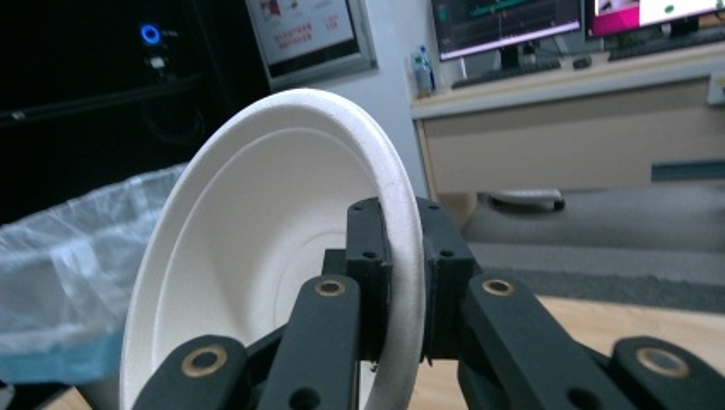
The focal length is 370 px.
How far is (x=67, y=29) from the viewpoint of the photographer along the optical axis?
3.956 feet

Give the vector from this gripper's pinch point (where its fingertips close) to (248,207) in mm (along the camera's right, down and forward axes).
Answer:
(-69, -5, 87)

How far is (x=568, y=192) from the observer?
2.07 m

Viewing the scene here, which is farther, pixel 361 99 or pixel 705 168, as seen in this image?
pixel 361 99

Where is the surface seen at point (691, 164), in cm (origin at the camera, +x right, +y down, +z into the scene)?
(105.3, -12.7, 117.7)

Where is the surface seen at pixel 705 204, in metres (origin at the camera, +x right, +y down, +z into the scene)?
(1.550, -0.002, 1.665)

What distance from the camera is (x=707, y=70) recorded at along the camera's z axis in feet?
3.48

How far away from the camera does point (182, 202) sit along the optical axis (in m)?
0.20

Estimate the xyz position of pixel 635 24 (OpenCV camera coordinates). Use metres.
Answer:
(1.020, -0.671, 1.374)

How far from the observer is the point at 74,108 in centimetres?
119.7

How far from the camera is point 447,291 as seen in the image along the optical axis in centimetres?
7.8

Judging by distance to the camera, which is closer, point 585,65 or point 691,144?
point 691,144

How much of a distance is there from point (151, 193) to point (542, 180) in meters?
1.37

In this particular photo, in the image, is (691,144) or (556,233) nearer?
(691,144)

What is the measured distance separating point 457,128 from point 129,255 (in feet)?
4.65

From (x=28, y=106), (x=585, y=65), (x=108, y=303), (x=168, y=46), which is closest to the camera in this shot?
(x=108, y=303)

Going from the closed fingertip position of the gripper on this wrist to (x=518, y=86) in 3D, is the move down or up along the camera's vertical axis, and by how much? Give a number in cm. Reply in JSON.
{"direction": "up", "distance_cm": 43.6}

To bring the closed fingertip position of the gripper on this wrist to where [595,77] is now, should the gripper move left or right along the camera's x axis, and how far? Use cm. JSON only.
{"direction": "right", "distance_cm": 74.7}

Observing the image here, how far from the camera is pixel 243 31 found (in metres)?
1.51

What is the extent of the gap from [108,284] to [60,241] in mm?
184

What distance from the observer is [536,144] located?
54.26 inches

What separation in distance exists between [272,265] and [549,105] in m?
1.36

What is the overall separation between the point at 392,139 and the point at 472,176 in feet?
1.25

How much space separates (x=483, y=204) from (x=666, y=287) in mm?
1034

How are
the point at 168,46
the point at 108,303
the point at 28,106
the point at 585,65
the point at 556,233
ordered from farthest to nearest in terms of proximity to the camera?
the point at 556,233 → the point at 168,46 → the point at 585,65 → the point at 28,106 → the point at 108,303

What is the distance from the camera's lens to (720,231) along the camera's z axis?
4.831ft

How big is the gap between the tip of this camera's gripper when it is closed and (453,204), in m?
1.80
